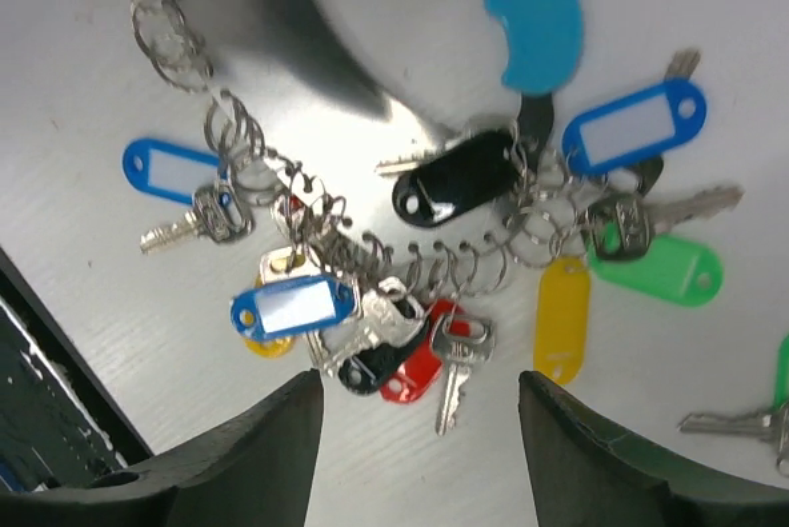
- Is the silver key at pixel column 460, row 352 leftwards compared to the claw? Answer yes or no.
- No
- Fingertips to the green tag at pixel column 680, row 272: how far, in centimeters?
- 10.4 centimeters in a straight line.
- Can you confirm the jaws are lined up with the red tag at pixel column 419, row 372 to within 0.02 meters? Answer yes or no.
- No
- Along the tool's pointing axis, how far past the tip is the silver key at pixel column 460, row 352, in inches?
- Looks like 1.5 inches.
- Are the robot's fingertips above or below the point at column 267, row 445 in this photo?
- In the photo, the robot's fingertips are above the point at column 267, row 445.
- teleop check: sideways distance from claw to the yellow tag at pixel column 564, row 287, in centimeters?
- Estimate: 5.3 centimeters to the right.
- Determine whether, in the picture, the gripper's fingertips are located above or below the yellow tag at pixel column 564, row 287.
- In the picture, the gripper's fingertips are below the yellow tag at pixel column 564, row 287.
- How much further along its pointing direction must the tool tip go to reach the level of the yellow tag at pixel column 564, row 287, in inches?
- I'd say 1.9 inches.
